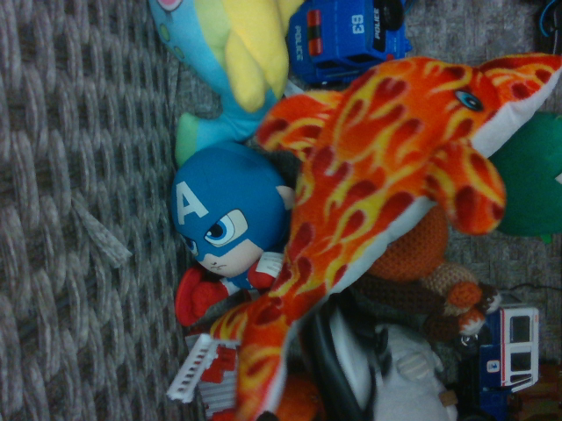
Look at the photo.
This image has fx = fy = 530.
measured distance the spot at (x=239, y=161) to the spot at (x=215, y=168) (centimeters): 1.4
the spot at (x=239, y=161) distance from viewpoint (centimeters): 30.5
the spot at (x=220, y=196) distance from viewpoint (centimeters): 29.7
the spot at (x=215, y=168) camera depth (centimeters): 30.2
